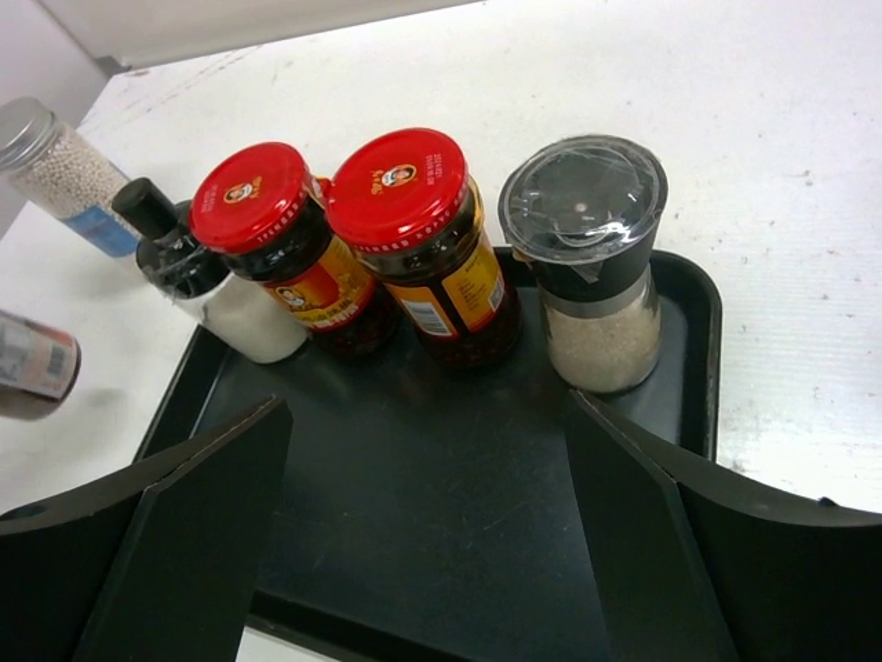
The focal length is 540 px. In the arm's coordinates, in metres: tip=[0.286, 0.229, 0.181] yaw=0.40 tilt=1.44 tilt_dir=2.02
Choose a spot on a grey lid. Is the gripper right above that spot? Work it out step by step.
Grey lid: at (589, 193)
Spot straight below the gripper: (537, 528)
Gap right in the picture ≈ 0.054 m
Gap up in the picture ≈ 0.088 m
Picture right, in the arm's axes = (cos(yaw), sin(yaw)) = (cos(0.40), sin(0.40)) = (0.921, 0.389)
Picture up, in the arm's axes = (-sin(yaw), cos(yaw)) = (-0.389, 0.921)
Move = gap right × picture right + gap up × picture up = 0.054 × (0.921, 0.389) + 0.088 × (-0.389, 0.921) = (0.016, 0.102) m
Goal = tip + move = (0.286, 0.229) + (0.016, 0.102) = (0.302, 0.331) m
Distance to move = √(0.016² + 0.102²) = 0.103 m
Lined up (within 0.02 m)? 0.103 ≥ 0.02, so no
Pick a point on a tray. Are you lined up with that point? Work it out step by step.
Tray: at (427, 541)
Spot straight below the gripper: (537, 528)
Gap right in the picture ≈ -0.060 m
Gap up in the picture ≈ -0.002 m
Picture right, in the arm's axes = (cos(yaw), sin(yaw)) = (cos(0.40), sin(0.40)) = (0.921, 0.389)
Picture up, in the arm's axes = (-sin(yaw), cos(yaw)) = (-0.389, 0.921)
Move = gap right × picture right + gap up × picture up = -0.060 × (0.921, 0.389) + (-0.002) × (-0.389, 0.921) = (-0.054, -0.025) m
Goal = tip + move = (0.286, 0.229) + (-0.054, -0.025) = (0.232, 0.204) m
Distance to move = √((-0.054)² + (-0.025)²) = 0.060 m
Lined up (within 0.02 m)? 0.060 ≥ 0.02, so no
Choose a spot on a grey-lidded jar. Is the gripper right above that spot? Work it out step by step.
Grey-lidded jar: at (50, 164)
Spot straight below the gripper: (537, 528)
Gap right in the picture ≈ -0.286 m
Gap up in the picture ≈ 0.233 m
Picture right, in the arm's axes = (cos(yaw), sin(yaw)) = (cos(0.40), sin(0.40)) = (0.921, 0.389)
Picture up, in the arm's axes = (-sin(yaw), cos(yaw)) = (-0.389, 0.921)
Move = gap right × picture right + gap up × picture up = -0.286 × (0.921, 0.389) + 0.233 × (-0.389, 0.921) = (-0.354, 0.103) m
Goal = tip + move = (0.286, 0.229) + (-0.354, 0.103) = (-0.068, 0.332) m
Distance to move = √((-0.354)² + 0.103²) = 0.369 m
Lined up (within 0.02 m)? 0.369 ≥ 0.02, so no
